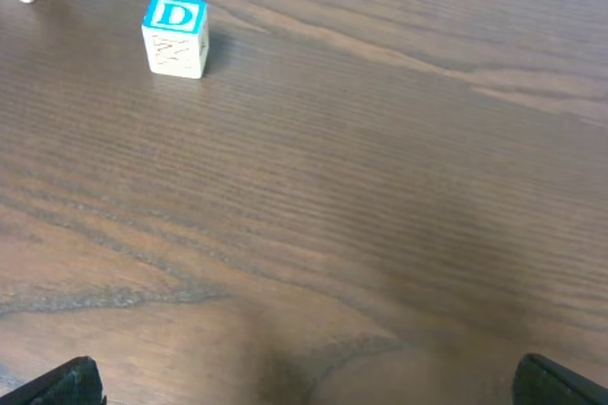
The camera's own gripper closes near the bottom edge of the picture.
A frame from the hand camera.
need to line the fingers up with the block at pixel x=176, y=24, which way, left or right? Left
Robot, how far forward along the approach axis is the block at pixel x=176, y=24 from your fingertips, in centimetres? 18 cm
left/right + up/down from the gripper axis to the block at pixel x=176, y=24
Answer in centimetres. Left: 7 cm; up: 8 cm
